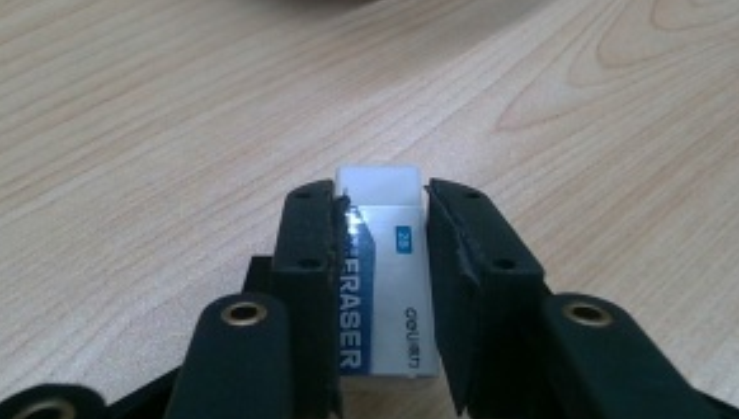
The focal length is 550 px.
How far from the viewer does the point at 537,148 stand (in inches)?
6.09

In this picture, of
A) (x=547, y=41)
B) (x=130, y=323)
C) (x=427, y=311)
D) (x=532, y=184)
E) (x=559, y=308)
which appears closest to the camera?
(x=559, y=308)

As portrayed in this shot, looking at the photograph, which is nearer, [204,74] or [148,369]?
[148,369]

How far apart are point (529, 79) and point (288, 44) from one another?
75 millimetres

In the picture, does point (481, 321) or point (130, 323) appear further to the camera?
point (130, 323)

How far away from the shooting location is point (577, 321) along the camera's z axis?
0.072 metres

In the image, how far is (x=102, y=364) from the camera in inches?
4.40

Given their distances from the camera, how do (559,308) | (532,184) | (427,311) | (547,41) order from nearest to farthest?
(559,308) < (427,311) < (532,184) < (547,41)

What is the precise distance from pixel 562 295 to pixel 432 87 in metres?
0.100

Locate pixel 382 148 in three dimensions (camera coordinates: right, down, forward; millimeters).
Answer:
(3, -17, 150)

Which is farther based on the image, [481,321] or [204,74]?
[204,74]

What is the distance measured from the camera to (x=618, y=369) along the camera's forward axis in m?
0.063

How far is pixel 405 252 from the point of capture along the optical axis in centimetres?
10.3

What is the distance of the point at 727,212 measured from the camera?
14.9cm

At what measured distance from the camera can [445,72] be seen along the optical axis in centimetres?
16.8

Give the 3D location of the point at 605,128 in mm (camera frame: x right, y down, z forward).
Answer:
(67, -23, 161)

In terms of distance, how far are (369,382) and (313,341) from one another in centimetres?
2.3

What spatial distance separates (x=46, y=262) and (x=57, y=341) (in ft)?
0.066

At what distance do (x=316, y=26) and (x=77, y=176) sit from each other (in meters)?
0.086

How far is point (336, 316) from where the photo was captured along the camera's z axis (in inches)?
3.22

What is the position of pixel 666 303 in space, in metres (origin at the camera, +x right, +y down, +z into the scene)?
(0.068, 0.022, 0.133)

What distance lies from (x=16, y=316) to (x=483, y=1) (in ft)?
0.548

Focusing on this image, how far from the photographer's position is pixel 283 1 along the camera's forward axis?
18.1 cm
